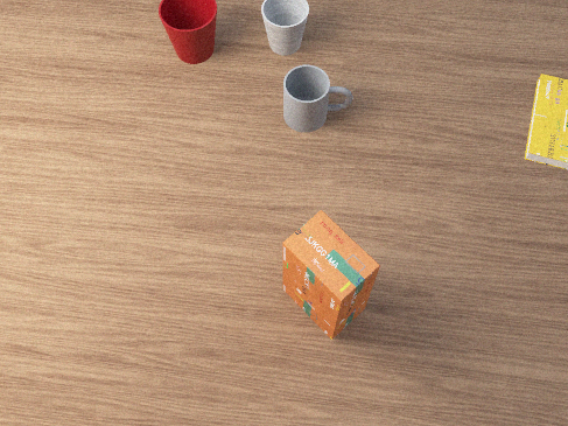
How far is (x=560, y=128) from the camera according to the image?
1021 mm

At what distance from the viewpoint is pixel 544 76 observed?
3.487 feet

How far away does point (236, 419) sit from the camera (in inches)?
33.78

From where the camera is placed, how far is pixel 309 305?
0.873m

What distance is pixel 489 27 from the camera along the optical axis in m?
1.131

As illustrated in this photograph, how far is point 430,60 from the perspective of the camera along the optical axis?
110.1 centimetres

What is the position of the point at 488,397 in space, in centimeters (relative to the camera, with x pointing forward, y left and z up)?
(87.1, -26.1, -23.5)

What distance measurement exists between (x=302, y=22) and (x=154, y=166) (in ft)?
1.059

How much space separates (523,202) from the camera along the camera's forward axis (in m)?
0.989

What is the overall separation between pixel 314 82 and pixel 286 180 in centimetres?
16.1

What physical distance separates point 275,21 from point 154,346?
1.842 feet

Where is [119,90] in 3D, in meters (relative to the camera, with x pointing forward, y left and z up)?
(1.076, 0.270, 0.201)

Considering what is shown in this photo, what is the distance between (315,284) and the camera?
787mm
